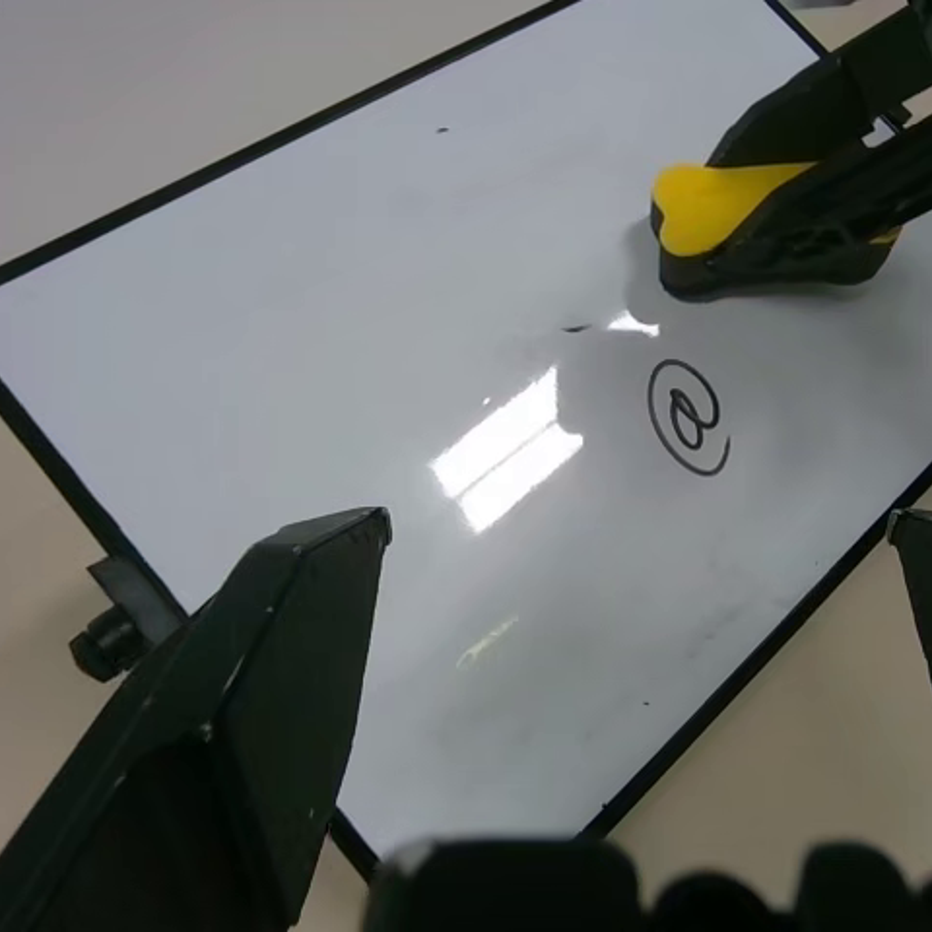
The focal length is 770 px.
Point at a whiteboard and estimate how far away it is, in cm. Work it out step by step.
Position in the image: (410, 315)
Edge pixels: (321, 119), (776, 642)
Size in pixels = √((776 - 321)² + (642 - 119)²) = 693 px
True size ≈ 19.4 cm
Distance = focal length × true size / size in pixels = 770 × 19.4 / 693 = 21.6 cm
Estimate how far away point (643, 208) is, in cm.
23.5
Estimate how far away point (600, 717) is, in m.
0.181
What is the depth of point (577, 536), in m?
0.195
